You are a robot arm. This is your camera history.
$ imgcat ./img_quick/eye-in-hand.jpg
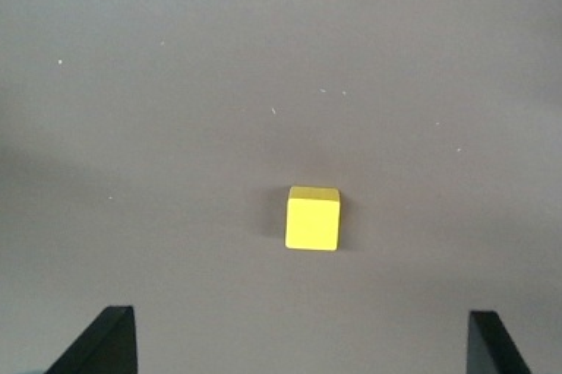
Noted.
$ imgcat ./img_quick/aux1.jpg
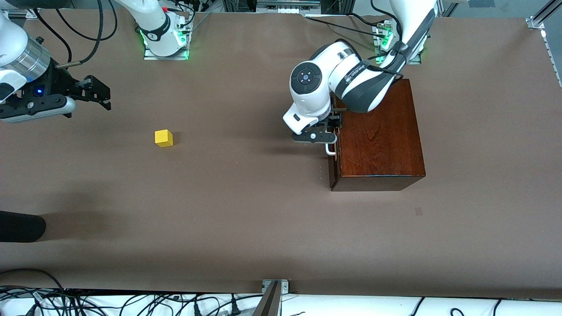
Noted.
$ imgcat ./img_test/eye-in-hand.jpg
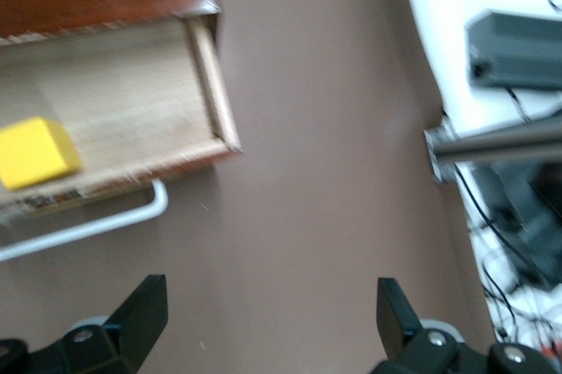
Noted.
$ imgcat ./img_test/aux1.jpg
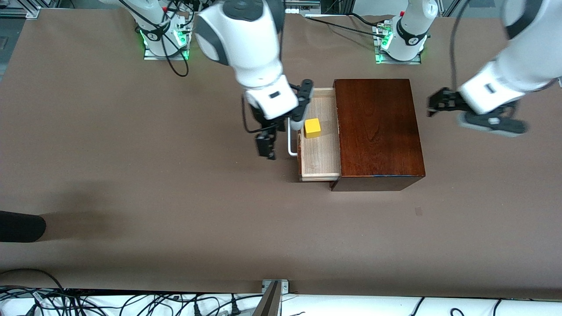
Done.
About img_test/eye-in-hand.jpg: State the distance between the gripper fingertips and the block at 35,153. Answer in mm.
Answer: Roughly 268 millimetres.
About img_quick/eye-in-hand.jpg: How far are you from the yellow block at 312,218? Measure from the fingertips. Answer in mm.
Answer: Around 379 millimetres, I'd say.
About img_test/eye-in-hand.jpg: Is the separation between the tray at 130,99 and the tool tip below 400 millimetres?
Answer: Yes
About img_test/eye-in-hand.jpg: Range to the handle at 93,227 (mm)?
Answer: Roughly 336 millimetres.
